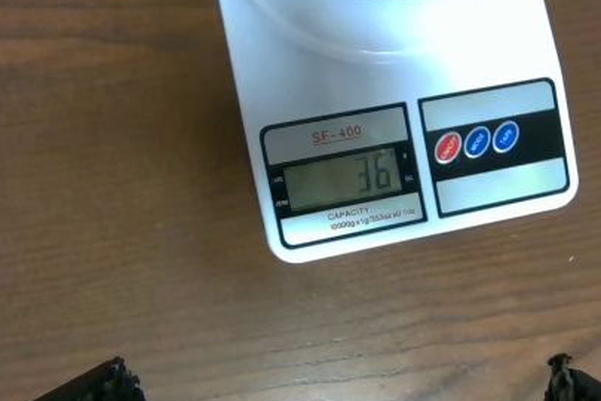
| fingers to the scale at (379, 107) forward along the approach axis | 14.9 cm. |
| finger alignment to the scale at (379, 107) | Right 1.5 cm, up 2.4 cm. |
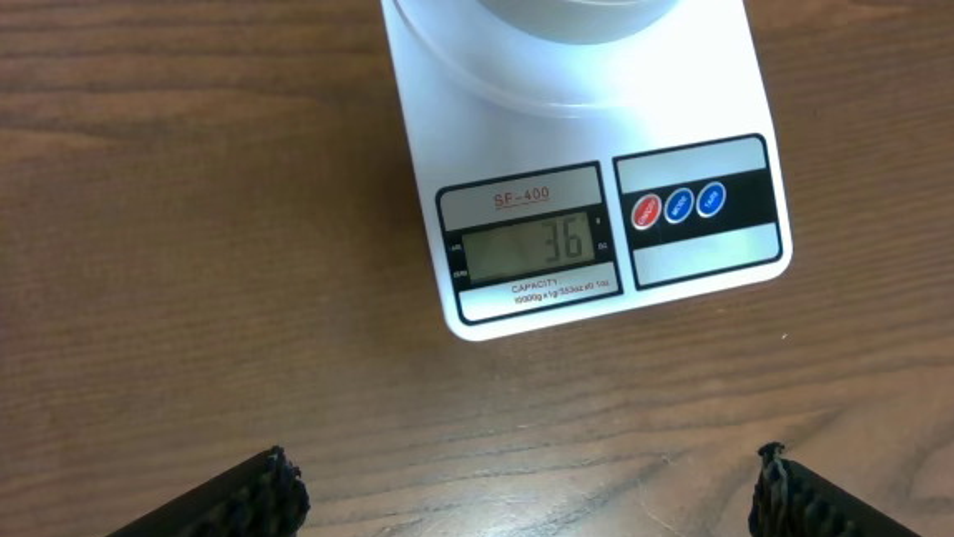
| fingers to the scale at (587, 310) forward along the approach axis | 12.6 cm. |
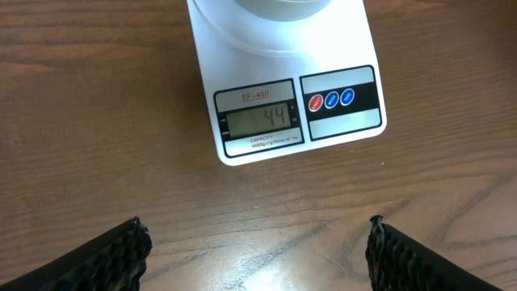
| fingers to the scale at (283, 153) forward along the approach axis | 12.4 cm. |
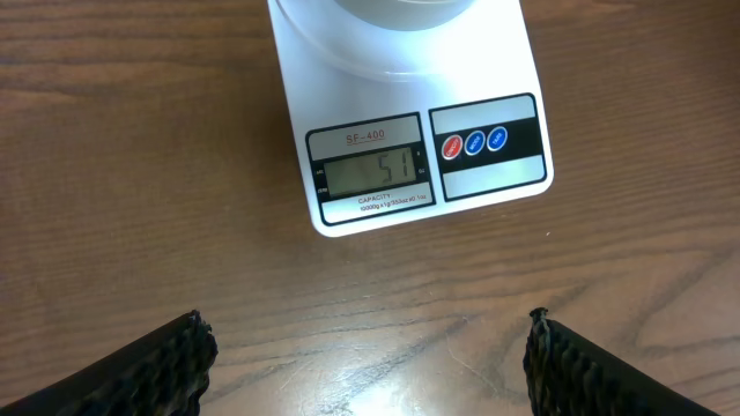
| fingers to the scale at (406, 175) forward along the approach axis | 13.5 cm. |
